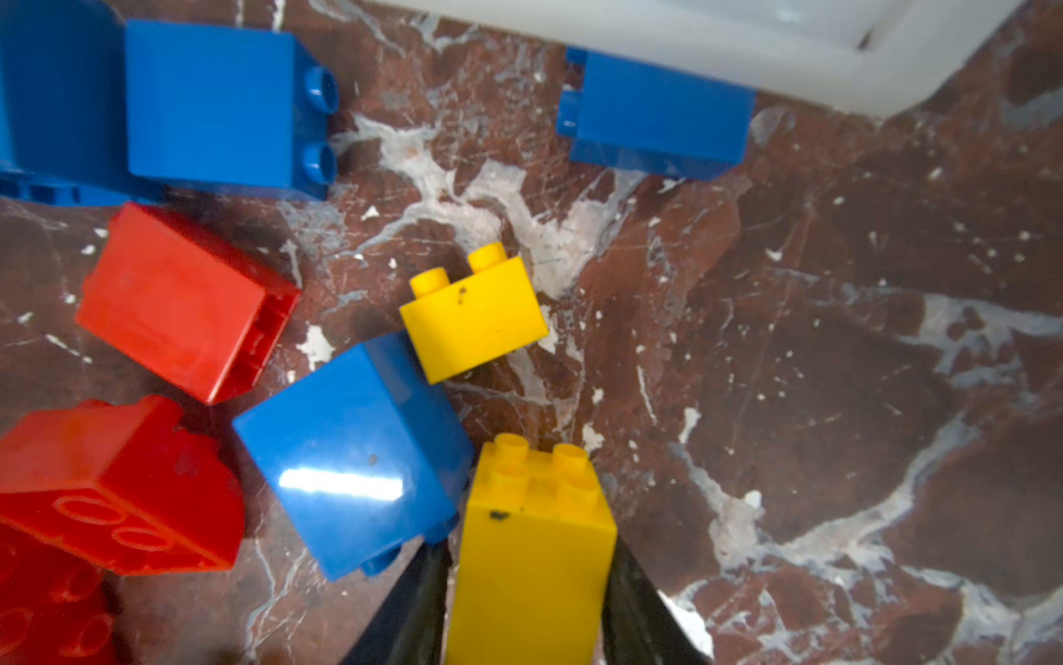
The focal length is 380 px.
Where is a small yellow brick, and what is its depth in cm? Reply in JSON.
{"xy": [475, 313], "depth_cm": 9.0}
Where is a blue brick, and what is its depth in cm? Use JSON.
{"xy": [356, 455], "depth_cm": 7.7}
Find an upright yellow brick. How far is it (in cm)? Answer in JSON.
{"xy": [537, 500], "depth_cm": 8.2}
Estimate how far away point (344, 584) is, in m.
0.115
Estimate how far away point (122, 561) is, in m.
0.105
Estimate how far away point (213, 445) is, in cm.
10.6
